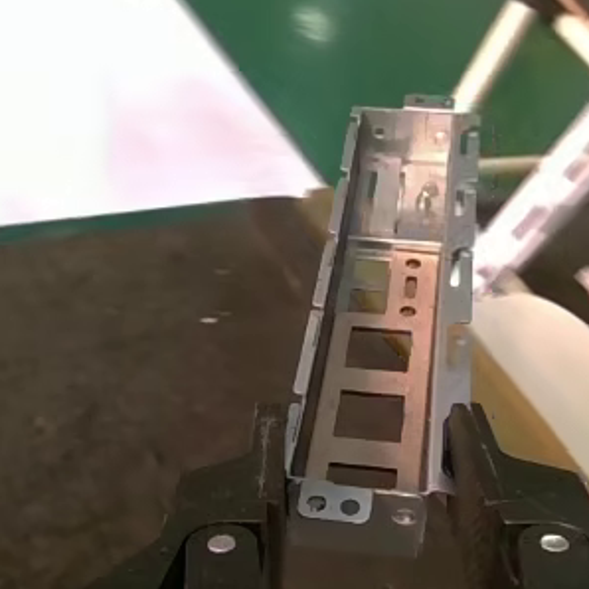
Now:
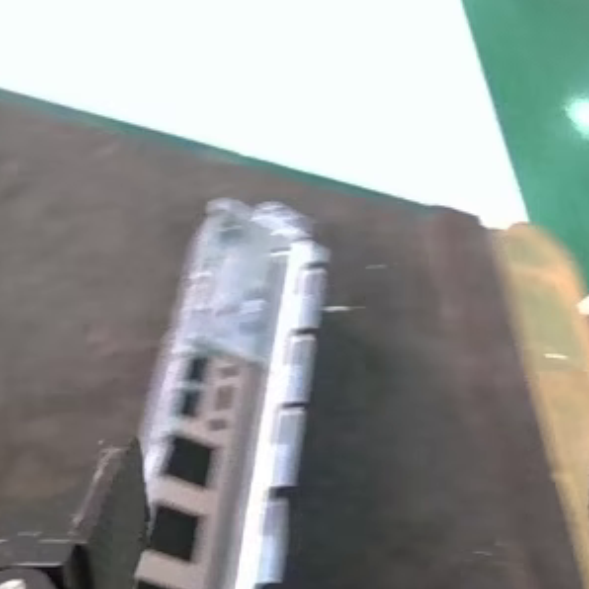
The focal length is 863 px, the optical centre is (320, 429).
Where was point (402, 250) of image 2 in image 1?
[237, 248]
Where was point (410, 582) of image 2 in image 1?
hidden
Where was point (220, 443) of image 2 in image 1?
moved
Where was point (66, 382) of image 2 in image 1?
[35, 466]
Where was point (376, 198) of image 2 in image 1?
[199, 213]
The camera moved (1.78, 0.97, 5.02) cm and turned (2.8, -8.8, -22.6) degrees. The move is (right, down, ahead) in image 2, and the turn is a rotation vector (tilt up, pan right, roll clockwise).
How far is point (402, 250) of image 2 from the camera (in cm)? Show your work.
Match in image 1: (237, 248)
Lens distortion: small
Corrected for the turn = (237, 248) rotated by (-2.8, 8.8, 22.6) degrees = (434, 298)
Disparity in y = 298 - 250 = 48 px
Pixels from centre = 298 - 429 = -131 px
Depth = (focal length × move down - pixels from centre × move ahead) / disparity = (863 × 0.97 - (-131) × 5.02) / 48 = (837.11 - (-657.62)) / 48 = 1494.73 / 48 = 31.1 cm
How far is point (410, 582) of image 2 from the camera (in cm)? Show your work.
Match in image 1: hidden, so can't triangulate
Depth by eye ≈ 24.5 cm
